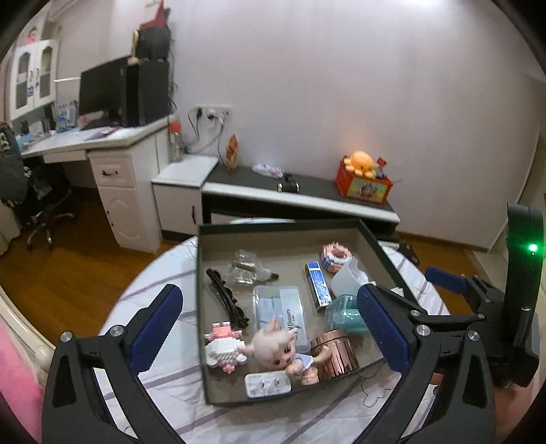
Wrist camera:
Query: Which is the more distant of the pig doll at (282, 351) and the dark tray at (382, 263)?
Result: It's the dark tray.
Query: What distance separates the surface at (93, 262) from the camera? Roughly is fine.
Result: Estimated at 97 cm.
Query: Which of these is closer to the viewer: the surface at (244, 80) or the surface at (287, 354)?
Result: The surface at (287, 354) sits closer.
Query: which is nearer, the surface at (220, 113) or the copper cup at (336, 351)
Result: Going with the copper cup at (336, 351).
